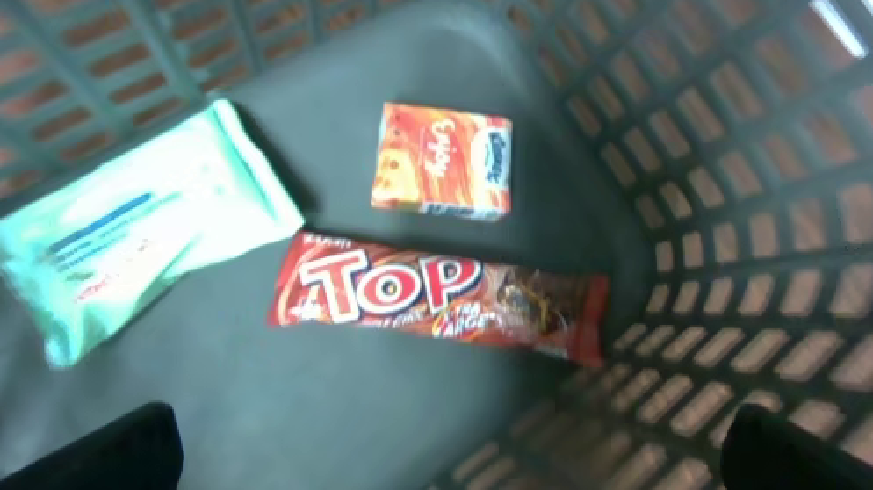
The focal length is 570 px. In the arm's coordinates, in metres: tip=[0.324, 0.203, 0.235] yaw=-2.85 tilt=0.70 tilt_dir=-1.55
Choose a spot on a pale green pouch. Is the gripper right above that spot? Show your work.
Pale green pouch: at (180, 206)
Going straight down, the gripper lands at: (353, 383)
Gap right in the picture ≈ -0.087 m
Gap up in the picture ≈ 0.082 m
Picture right, in the arm's axes = (cos(yaw), sin(yaw)) = (cos(-2.85), sin(-2.85)) = (-0.958, -0.287)
Picture up, in the arm's axes = (-sin(yaw), cos(yaw)) = (0.287, -0.958)
Move = gap right * picture right + gap up * picture up = -0.087 * (-0.958, -0.287) + 0.082 * (0.287, -0.958) = (0.107, -0.054) m
Goal = tip + move = (0.324, 0.203) + (0.107, -0.054) = (0.431, 0.149) m
Length of the move = sqrt(0.107^2 + (-0.054)^2) = 0.120 m
Lined up (within 0.02 m)? 0.120 >= 0.02, so no
